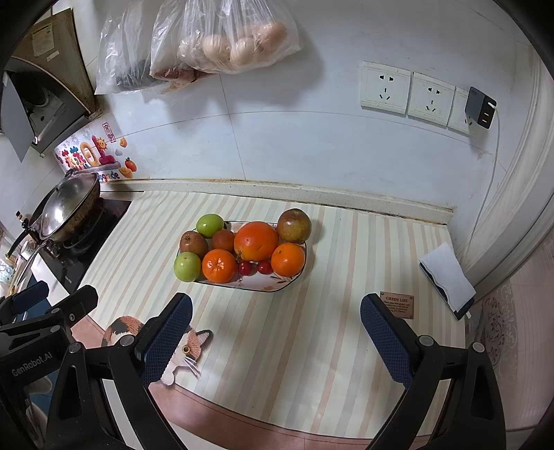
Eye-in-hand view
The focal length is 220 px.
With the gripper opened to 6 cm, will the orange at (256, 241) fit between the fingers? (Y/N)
N
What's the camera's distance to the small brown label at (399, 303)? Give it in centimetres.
around 34.3 cm
